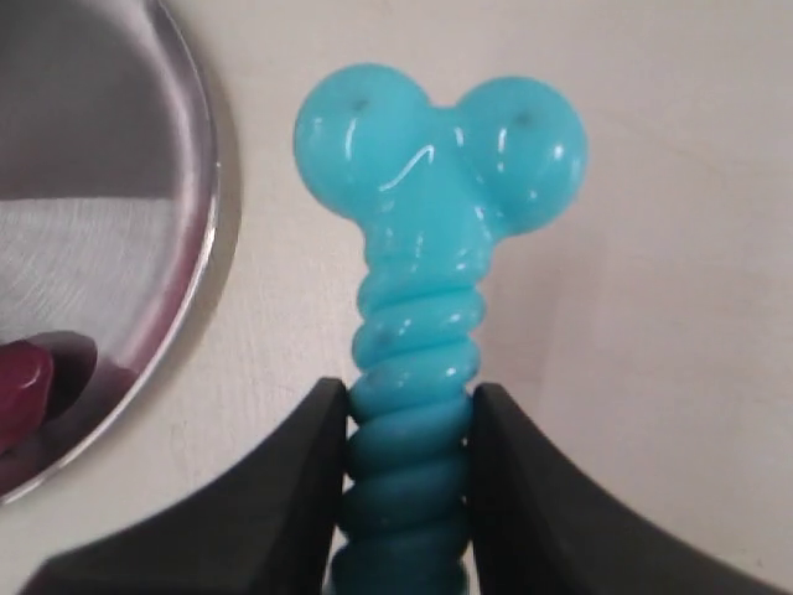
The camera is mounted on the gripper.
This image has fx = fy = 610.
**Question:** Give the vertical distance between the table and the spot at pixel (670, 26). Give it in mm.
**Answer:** 0 mm

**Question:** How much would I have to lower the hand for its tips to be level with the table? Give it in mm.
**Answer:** 117 mm

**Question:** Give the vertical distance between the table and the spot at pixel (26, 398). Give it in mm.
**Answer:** 27 mm

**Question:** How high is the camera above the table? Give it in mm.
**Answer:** 241 mm

